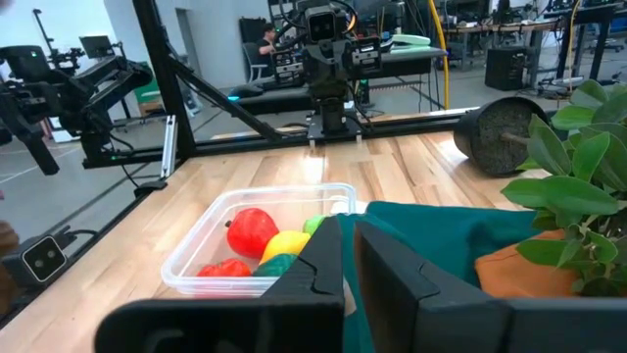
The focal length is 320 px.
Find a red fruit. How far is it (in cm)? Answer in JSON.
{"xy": [253, 229], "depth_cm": 35.4}
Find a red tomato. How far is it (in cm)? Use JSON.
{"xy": [231, 268], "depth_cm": 29.9}
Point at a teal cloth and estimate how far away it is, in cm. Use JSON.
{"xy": [454, 234], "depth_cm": 35.9}
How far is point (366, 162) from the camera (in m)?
0.614
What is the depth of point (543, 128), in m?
0.253
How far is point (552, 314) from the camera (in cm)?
3.7
